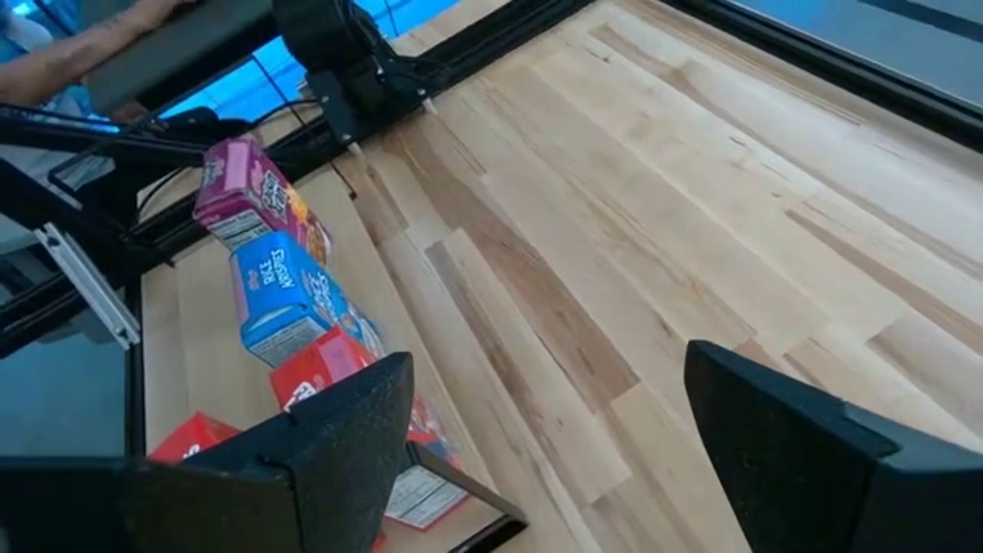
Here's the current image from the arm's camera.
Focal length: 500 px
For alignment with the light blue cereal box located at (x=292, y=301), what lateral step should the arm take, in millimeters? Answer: Left by 124 mm
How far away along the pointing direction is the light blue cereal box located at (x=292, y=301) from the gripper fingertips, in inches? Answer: 6 in
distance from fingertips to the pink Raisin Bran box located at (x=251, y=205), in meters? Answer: 0.32 m
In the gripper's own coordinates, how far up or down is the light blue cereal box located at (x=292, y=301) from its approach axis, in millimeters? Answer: Down by 51 mm
